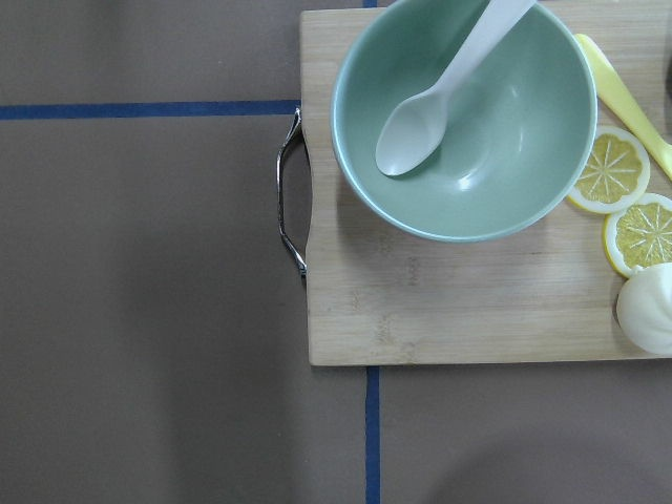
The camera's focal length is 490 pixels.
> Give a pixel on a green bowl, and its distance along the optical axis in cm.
(474, 117), 30.0 centimeters
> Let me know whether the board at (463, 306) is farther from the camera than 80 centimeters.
no
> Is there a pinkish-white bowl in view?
no
